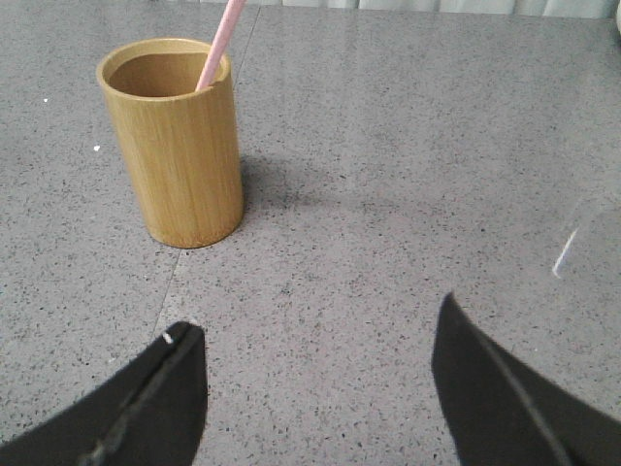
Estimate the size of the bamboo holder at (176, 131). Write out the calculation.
Physical size ≈ 14.9 cm
Opposite edges: (153, 39), (219, 239)
Apparent size = √((219 − 153)² + (239 − 39)²) = 211 px
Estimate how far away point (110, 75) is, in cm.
30.7
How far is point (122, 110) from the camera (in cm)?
28.5
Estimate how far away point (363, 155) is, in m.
0.455
